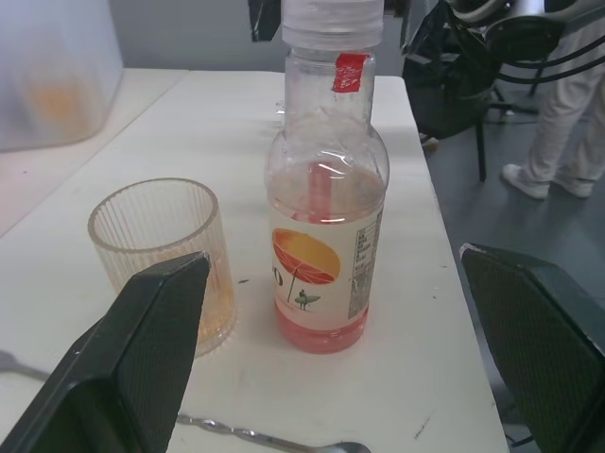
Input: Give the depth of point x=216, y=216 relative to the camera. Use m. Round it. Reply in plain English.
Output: Point x=216, y=216 sits 0.20 m from the camera.
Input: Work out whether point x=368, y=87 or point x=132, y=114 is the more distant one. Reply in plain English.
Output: Looking at point x=368, y=87 and point x=132, y=114, the one further back is point x=132, y=114.
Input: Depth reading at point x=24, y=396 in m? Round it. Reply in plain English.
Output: Along the camera's viewing axis, point x=24, y=396 is 0.22 m out.
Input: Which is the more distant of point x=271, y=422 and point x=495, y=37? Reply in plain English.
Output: From the camera's viewpoint, the farther of point x=271, y=422 and point x=495, y=37 is point x=495, y=37.
